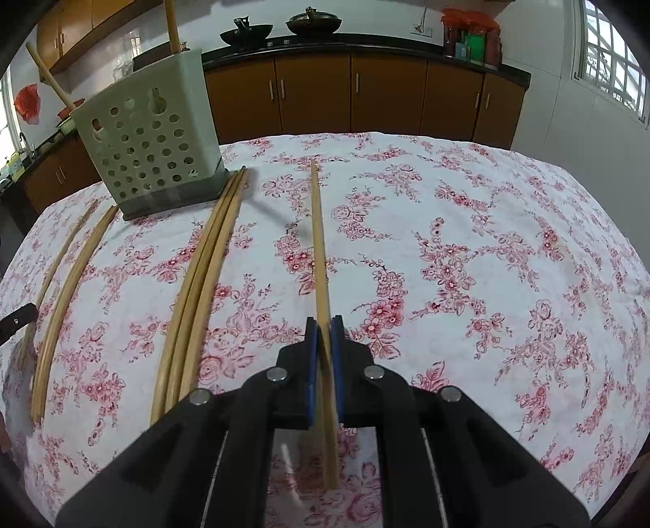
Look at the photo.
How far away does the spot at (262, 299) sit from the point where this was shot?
0.146 m.
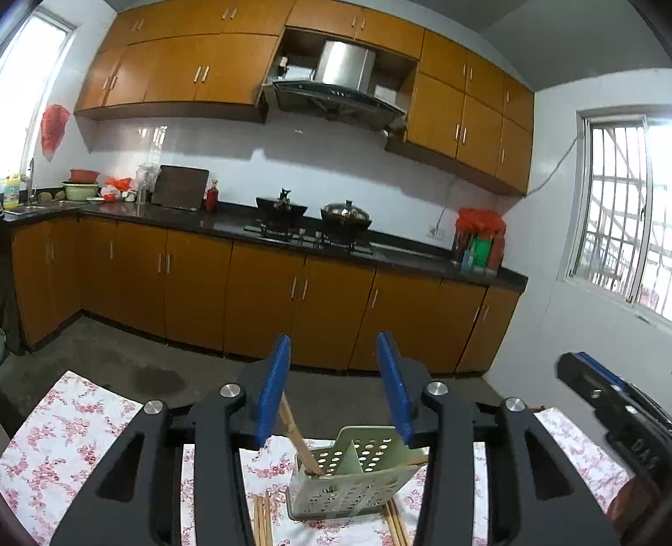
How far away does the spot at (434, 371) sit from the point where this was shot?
1.680 m.
